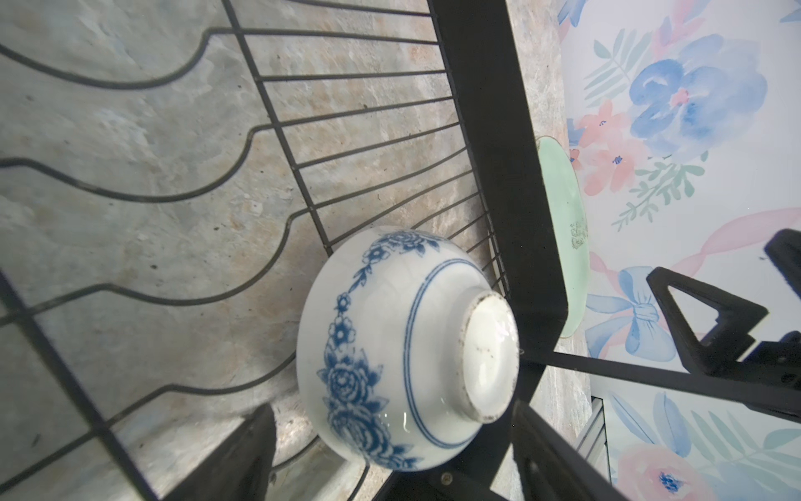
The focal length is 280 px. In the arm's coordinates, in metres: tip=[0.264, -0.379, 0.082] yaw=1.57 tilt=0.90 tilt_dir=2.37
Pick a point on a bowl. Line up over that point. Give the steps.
Bowl: pixel (407, 351)
Spot straight below the gripper: (389, 418)
Offset right in the picture: about 0.004 m
Offset up in the picture: about 0.021 m
Picture right, in the arm's axes = (cos(yaw), sin(yaw)) = (cos(1.57), sin(1.57)) = (0.001, 1.000)
Picture up, in the arm's axes = (-sin(yaw), cos(yaw)) = (-1.000, 0.001)
Move = offset right * picture right + offset up * picture up = 0.004 * (0.001, 1.000) + 0.021 * (-1.000, 0.001) = (-0.021, 0.004) m
New position = tip + move = (0.264, -0.379) + (-0.021, 0.004) = (0.243, -0.375) m
Distance to move = sqrt((-0.021)^2 + 0.004^2) = 0.021 m
Already lined up (within 0.02 m)? 0.021 >= 0.02, so no
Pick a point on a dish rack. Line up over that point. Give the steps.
Dish rack: pixel (499, 130)
Spot straight below the gripper: (389, 418)
Offset right in the picture: about 0.122 m
Offset up in the picture: about 0.151 m
Picture right, in the arm's axes = (cos(yaw), sin(yaw)) = (cos(1.57), sin(1.57)) = (0.001, 1.000)
Picture up, in the arm's axes = (-sin(yaw), cos(yaw)) = (-1.000, 0.001)
Move = offset right * picture right + offset up * picture up = 0.122 * (0.001, 1.000) + 0.151 * (-1.000, 0.001) = (-0.151, 0.122) m
New position = tip + move = (0.264, -0.379) + (-0.151, 0.122) = (0.113, -0.257) m
Distance to move = sqrt((-0.151)^2 + 0.122^2) = 0.194 m
Already lined up (within 0.02 m)? 0.194 >= 0.02, so no
